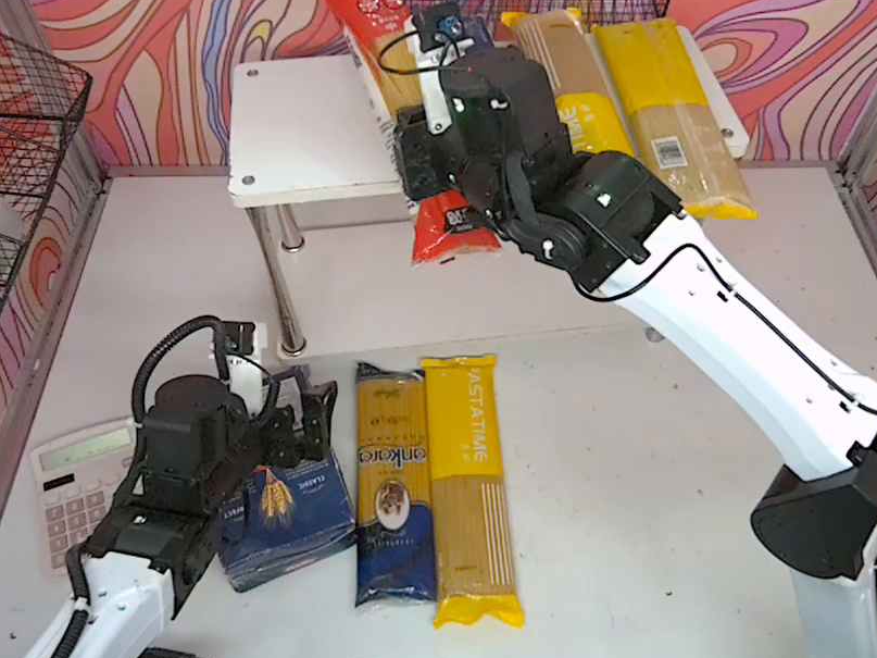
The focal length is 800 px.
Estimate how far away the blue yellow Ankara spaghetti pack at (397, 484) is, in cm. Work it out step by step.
Endpoints: (397, 367), (397, 600)
True size ≈ 26.8 cm
Size in pixels = 600 - 367 = 233 px
Distance from the camera = focal length · true size / size in pixels = 800 · 26.8 / 233 = 92.0 cm
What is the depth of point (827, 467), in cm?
48.1
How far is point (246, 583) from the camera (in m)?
0.824
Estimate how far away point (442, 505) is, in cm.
87.5
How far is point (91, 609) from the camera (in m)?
0.532
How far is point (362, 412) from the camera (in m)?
0.951
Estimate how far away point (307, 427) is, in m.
0.759
